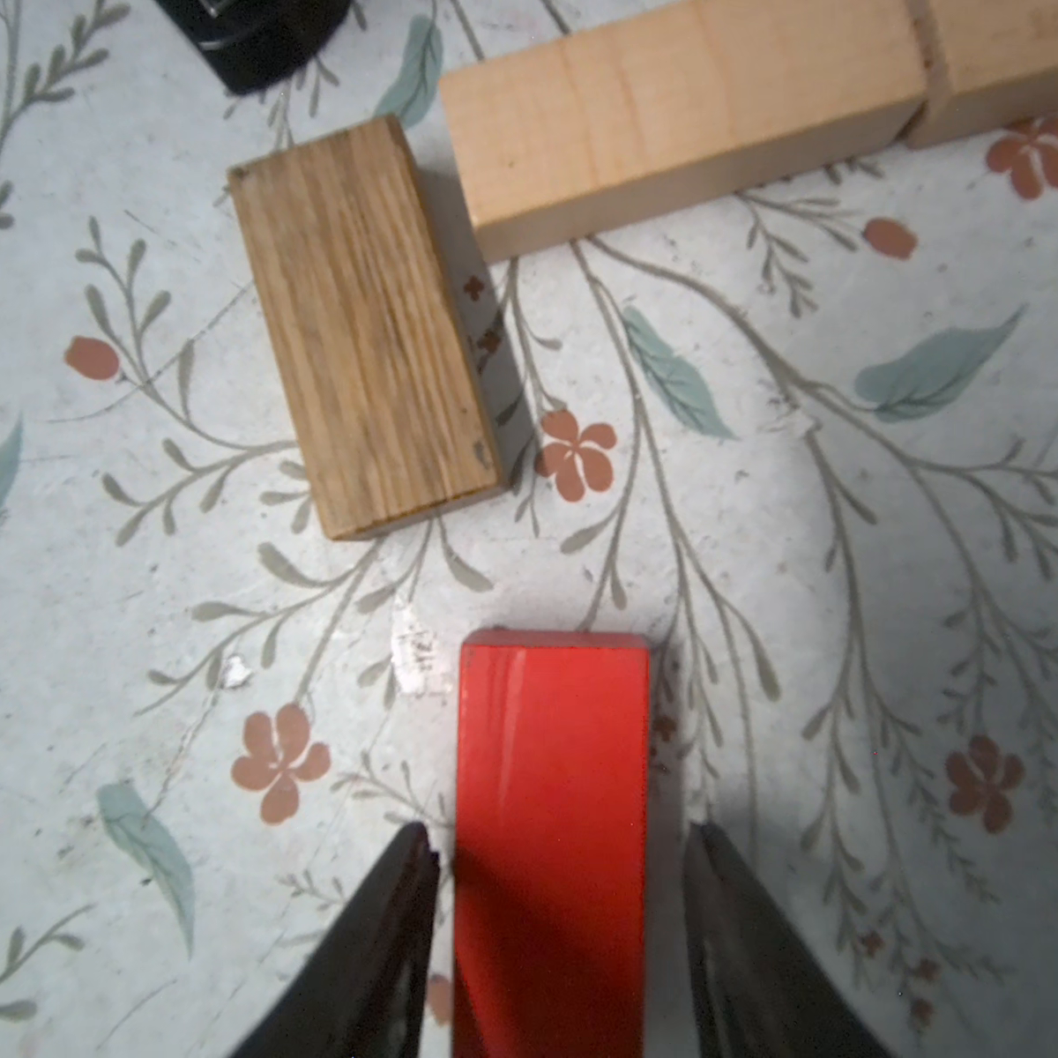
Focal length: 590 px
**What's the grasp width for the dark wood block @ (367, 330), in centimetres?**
roughly 3.0cm

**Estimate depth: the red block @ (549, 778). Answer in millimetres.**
It's 87mm away.

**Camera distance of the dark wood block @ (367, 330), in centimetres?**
9.6cm.

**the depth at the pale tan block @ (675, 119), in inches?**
3.8in or so.

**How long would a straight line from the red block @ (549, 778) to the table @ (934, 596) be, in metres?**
Approximately 0.074m.

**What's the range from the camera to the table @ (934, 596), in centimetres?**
10.6cm or so.

